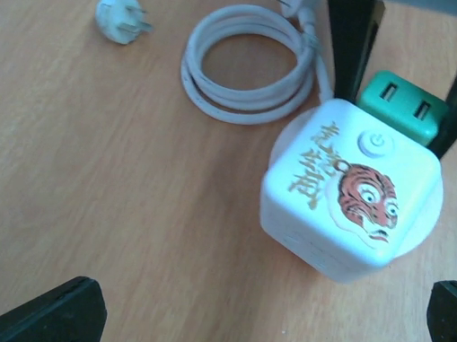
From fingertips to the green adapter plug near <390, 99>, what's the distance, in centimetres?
The green adapter plug near <390, 99> is 11.6 cm away.
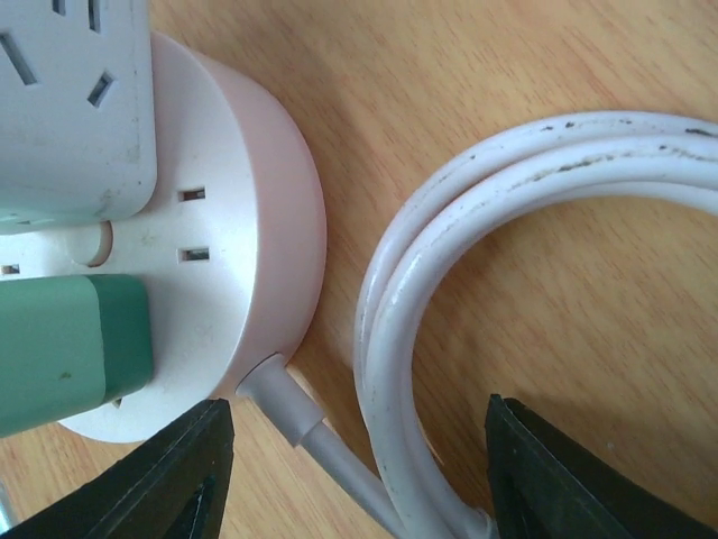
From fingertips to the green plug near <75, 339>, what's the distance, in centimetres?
The green plug near <75, 339> is 5.9 cm away.
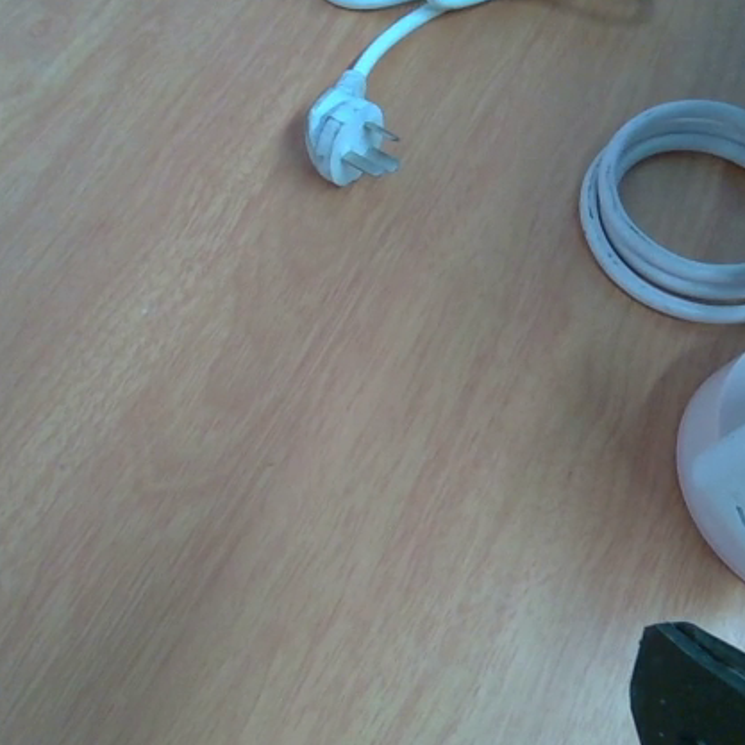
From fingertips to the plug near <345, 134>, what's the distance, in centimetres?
The plug near <345, 134> is 23.5 cm away.
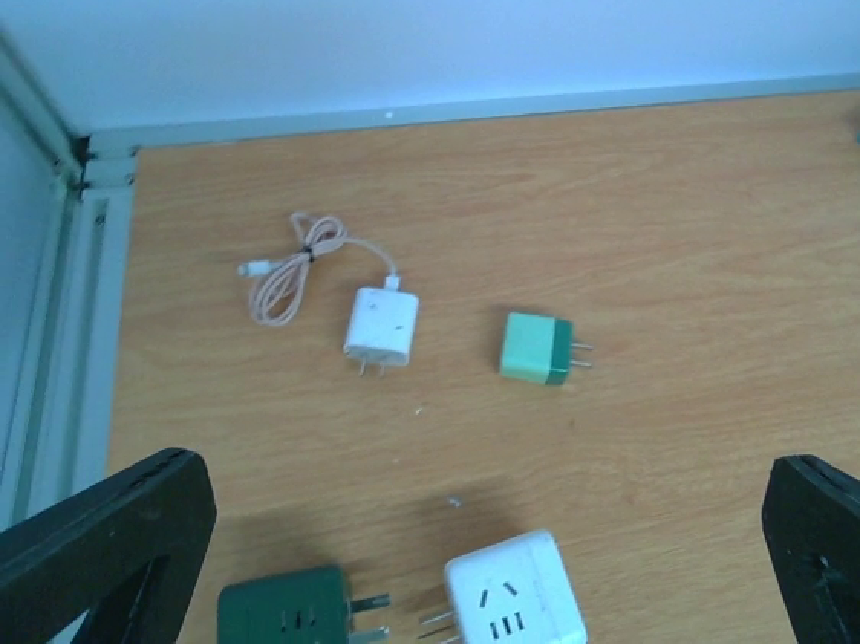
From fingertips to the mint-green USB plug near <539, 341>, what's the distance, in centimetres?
The mint-green USB plug near <539, 341> is 30.0 cm away.
